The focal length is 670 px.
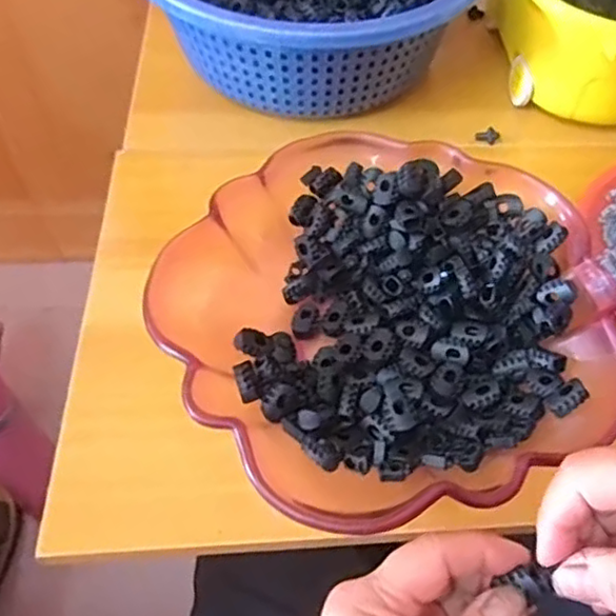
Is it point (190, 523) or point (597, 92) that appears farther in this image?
point (597, 92)

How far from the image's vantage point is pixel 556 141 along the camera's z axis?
0.52 meters

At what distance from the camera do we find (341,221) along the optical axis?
1.405ft

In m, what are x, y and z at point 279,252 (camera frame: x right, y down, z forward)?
(-0.017, -0.036, 0.429)

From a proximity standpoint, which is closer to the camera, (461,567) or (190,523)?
(461,567)

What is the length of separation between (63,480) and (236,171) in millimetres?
248

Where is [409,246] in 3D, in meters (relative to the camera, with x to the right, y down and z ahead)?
(0.063, -0.038, 0.412)

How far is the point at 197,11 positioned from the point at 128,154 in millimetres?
120

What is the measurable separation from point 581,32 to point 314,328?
28.5cm

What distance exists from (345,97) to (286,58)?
0.199ft

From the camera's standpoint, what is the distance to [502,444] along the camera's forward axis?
0.34 meters

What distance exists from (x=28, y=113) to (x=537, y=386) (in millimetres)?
749

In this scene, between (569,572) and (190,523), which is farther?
(190,523)

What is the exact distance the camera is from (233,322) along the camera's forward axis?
0.41 m

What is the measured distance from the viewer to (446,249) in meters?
0.41

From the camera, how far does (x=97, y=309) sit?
0.42 meters

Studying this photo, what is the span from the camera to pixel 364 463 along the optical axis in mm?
345

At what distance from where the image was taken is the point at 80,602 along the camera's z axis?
32.86 inches

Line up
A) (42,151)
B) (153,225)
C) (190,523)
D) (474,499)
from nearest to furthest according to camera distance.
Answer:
(474,499)
(190,523)
(153,225)
(42,151)

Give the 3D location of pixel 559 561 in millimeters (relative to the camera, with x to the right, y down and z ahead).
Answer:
(96, 97, 254)

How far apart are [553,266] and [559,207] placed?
0.04 metres

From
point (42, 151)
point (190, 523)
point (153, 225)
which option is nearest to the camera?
point (190, 523)

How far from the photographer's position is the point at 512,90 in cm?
55.1
